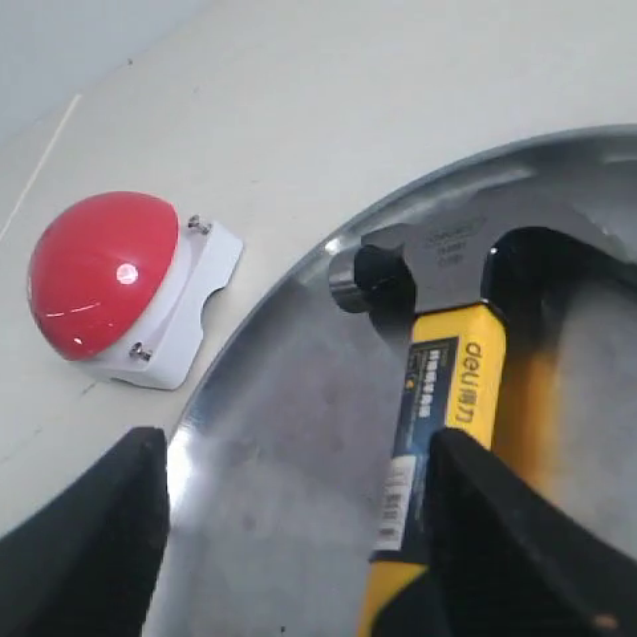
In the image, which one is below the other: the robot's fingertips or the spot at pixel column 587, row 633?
the spot at pixel column 587, row 633
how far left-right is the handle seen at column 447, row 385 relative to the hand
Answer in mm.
right: 37
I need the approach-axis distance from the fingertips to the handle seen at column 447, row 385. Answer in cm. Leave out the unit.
4.2
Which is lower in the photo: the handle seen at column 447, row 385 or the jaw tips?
the jaw tips
